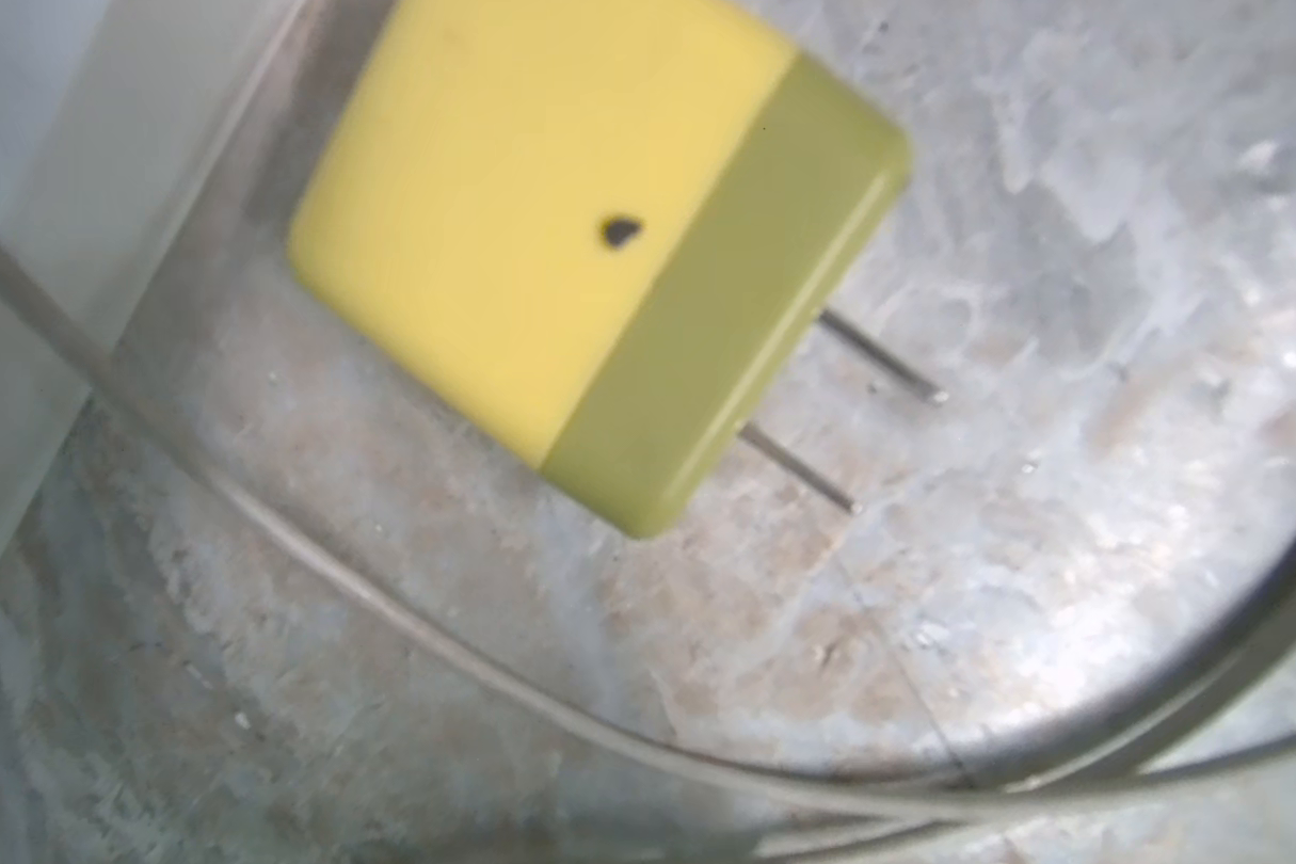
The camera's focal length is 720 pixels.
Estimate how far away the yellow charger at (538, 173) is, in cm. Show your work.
Real size ≈ 4.7 cm
Opposite edges: (368, 60), (796, 346)
Apparent size = √((796 − 368)² + (346 − 60)²) = 515 px
Distance from the camera = focal length × real size / apparent size = 720 × 4.7 / 515 = 6.6 cm
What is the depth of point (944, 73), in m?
0.08
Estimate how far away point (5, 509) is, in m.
0.11
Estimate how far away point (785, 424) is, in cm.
9.2
